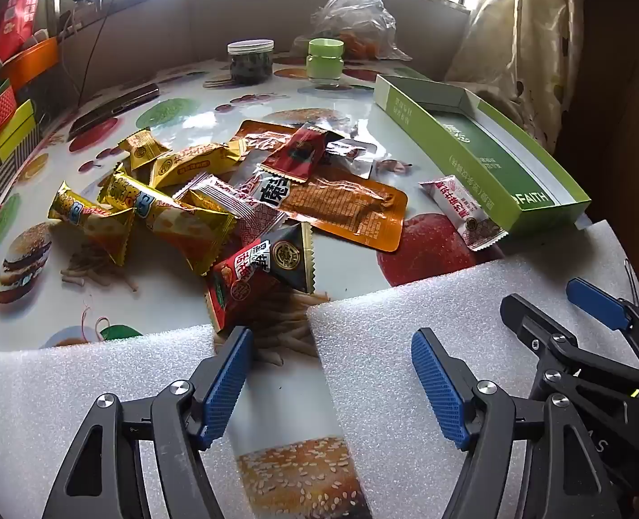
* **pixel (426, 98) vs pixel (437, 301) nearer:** Pixel (437, 301).
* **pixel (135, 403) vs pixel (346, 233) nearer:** Pixel (135, 403).
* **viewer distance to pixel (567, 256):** 6 inches.
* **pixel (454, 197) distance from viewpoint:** 7 inches.
